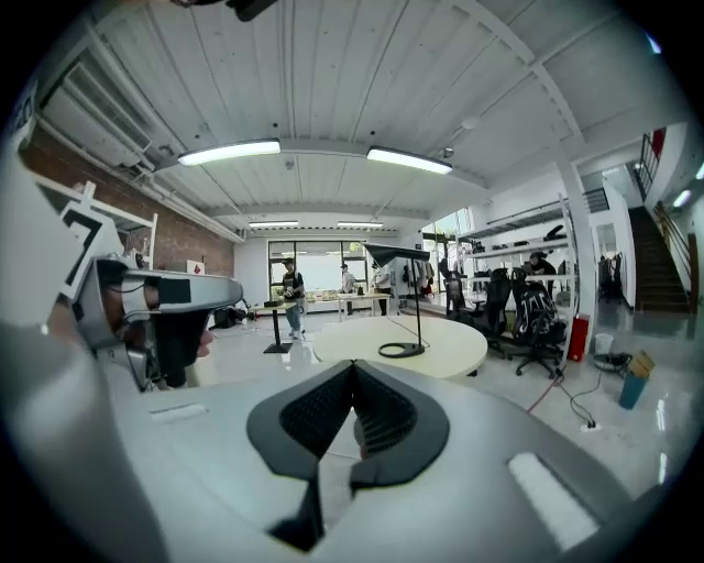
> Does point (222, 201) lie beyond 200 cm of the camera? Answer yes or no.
Yes.
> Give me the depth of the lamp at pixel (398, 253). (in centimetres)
62.2 cm.
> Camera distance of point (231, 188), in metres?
2.163 m.
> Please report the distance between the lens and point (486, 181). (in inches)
82.6 in.
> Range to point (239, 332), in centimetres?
290.2 cm.
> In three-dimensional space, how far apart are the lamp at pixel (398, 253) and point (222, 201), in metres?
3.592 m.
